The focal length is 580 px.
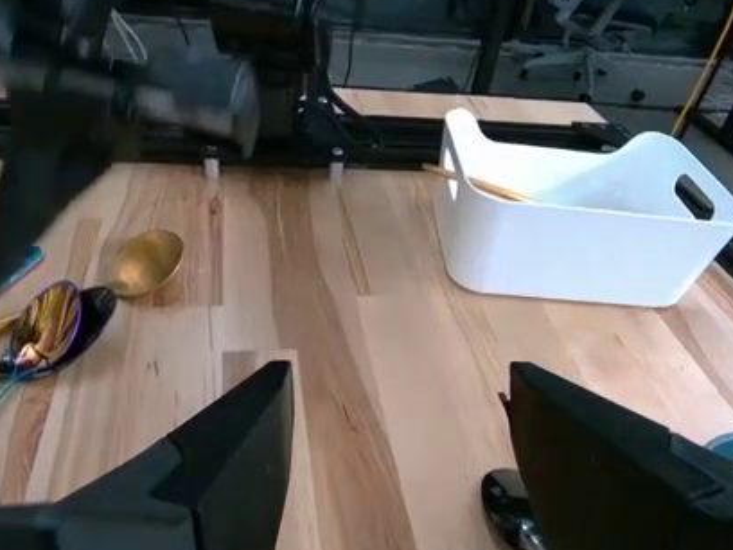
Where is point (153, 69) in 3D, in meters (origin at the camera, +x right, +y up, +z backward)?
(-0.071, 0.068, -0.192)

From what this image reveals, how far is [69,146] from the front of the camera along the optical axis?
206 millimetres

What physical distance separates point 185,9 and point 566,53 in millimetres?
2932

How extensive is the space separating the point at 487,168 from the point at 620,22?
317.5 cm

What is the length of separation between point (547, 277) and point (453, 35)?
3.544 metres

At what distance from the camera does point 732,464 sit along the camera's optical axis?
0.068m

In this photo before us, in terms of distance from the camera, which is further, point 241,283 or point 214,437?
point 241,283

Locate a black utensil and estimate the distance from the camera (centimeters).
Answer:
(518, 525), 27.3 centimeters

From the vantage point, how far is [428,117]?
2.082 feet

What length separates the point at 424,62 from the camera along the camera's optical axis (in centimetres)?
322.2

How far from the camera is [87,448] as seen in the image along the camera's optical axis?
0.915 ft

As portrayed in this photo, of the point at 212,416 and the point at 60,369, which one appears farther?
the point at 60,369

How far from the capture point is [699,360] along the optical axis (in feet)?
1.298

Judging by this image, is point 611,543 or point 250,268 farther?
point 250,268

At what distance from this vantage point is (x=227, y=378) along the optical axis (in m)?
0.326

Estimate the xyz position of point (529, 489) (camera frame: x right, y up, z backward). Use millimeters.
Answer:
(26, -35, -95)

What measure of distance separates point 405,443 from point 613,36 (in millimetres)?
3421

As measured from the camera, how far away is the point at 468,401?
0.338 m
